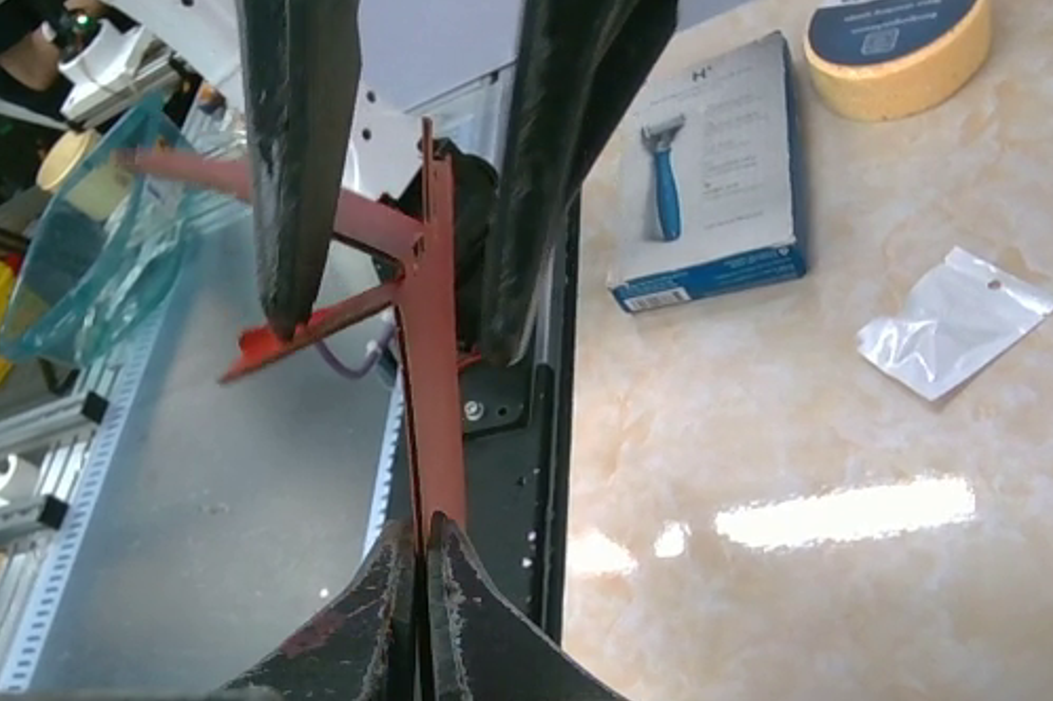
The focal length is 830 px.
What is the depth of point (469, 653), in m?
0.09
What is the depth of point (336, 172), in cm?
12.3
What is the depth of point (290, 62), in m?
0.10
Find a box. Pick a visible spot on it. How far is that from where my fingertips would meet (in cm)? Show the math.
Where the fingertips would meet: at (426, 537), depth ~ 14.9 cm
Box: at (735, 144), depth ~ 52.2 cm
Forward = object depth - fingertip depth = 52.2 - 14.9 = 37.3 cm
Right of the fingertips ~ 18.6 cm
Down from the fingertips ~ -19.8 cm
Straight-line distance = sqrt(forward**2 + right**2 + down**2) = sqrt(37.3**2 + 18.6**2 + (-19.8)**2) = 46.1 cm
